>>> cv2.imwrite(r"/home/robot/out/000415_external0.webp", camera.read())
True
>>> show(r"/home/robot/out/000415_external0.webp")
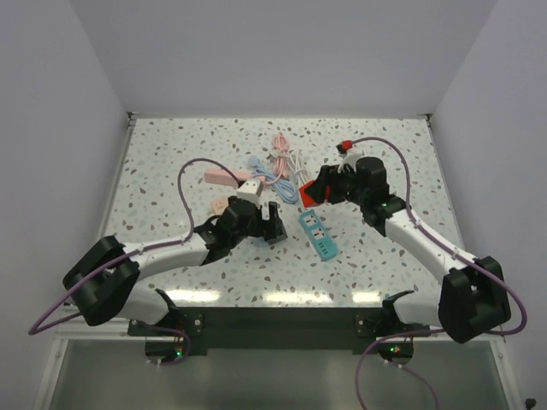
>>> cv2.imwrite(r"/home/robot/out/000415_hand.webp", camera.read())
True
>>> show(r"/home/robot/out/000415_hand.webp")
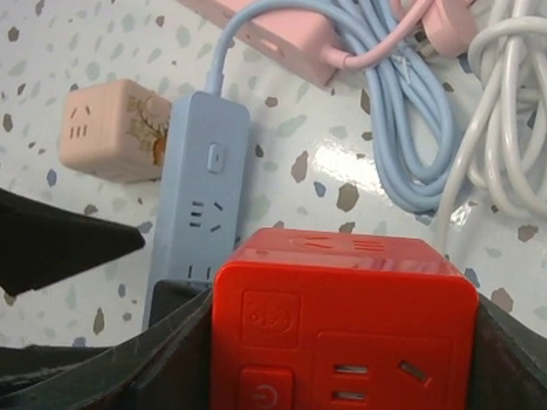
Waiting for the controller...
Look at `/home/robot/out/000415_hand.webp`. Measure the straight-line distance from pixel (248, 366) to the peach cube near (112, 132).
About 0.279 m apart.
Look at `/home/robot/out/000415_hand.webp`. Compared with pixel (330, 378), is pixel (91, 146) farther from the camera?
yes
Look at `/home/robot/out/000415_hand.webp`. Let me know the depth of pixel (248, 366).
It's 0.118 m away.
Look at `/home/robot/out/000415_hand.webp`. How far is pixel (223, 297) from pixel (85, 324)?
My estimate is 0.337 m.
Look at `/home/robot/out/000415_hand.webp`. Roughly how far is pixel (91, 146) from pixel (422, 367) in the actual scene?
They're about 0.310 m apart.
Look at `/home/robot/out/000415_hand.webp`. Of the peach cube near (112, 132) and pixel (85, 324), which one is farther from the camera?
It's pixel (85, 324).
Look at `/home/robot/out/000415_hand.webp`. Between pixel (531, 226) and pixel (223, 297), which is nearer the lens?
Pixel (223, 297) is nearer.
